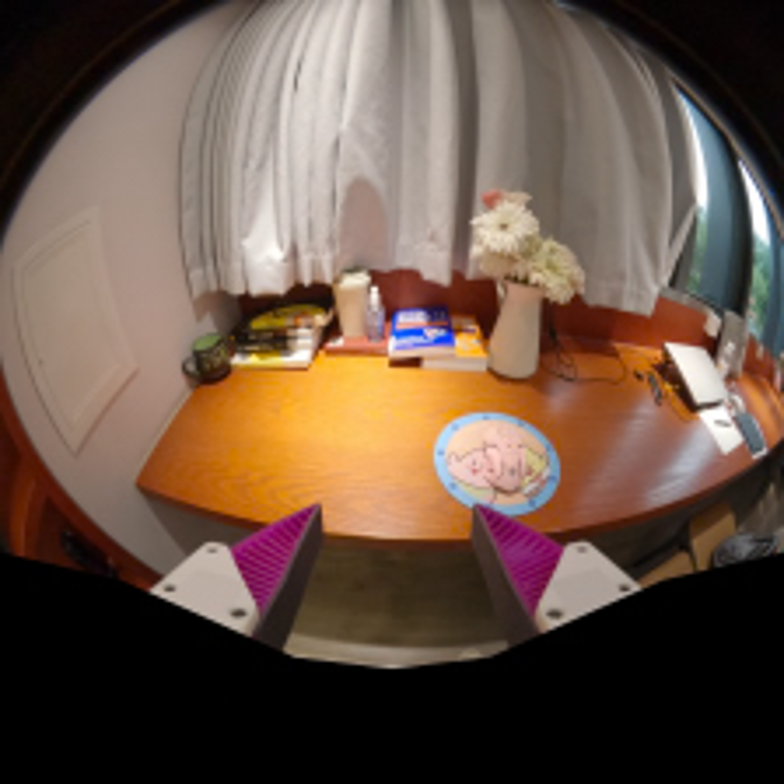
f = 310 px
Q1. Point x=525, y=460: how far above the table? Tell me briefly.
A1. It's 0.0 inches up.

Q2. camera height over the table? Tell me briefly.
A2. The camera is at 15.6 inches.

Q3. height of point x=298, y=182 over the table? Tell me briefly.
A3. It's 16.3 inches up.

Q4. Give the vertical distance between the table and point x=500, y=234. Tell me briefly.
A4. It's 12.4 inches up.

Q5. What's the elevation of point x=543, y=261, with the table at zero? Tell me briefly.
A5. Its height is 10.8 inches.

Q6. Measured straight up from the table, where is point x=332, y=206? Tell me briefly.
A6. It's 13.8 inches up.

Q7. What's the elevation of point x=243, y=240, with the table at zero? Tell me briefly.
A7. Its height is 12.3 inches.

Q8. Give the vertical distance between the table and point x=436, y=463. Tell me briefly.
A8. Its height is 0.0 inches.

